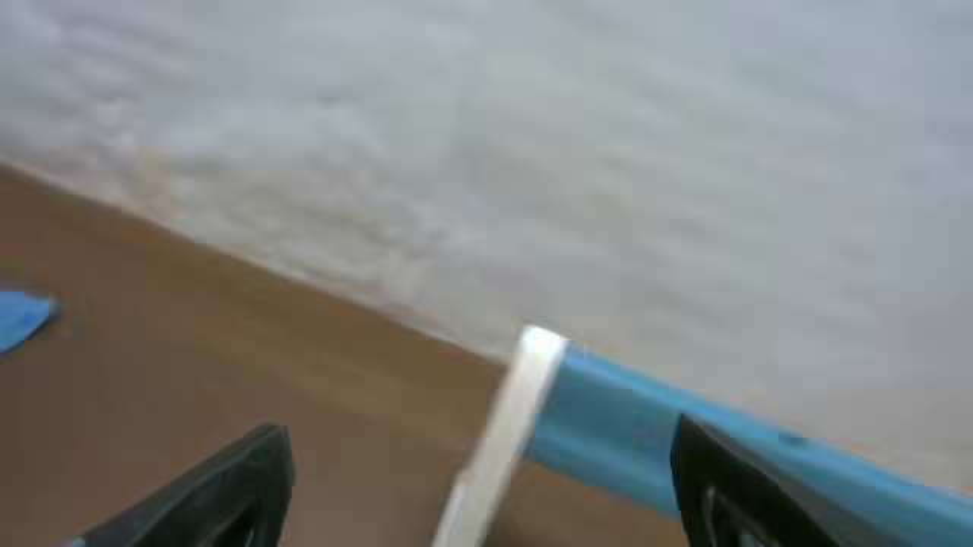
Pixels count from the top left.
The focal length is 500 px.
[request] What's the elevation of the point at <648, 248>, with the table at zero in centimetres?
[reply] 21.1 cm
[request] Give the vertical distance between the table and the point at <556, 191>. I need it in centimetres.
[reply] 23.7 cm
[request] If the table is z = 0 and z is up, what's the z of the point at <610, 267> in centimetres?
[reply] 17.5 cm
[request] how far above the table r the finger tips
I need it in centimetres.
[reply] 37.1 cm
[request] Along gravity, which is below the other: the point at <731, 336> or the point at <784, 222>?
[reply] the point at <731, 336>
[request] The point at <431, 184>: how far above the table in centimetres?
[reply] 19.7 cm
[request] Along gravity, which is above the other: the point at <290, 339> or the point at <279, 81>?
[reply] the point at <279, 81>
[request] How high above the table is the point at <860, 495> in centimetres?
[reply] 26.6 cm
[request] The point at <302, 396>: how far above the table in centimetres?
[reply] 0.0 cm
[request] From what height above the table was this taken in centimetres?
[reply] 45.3 cm
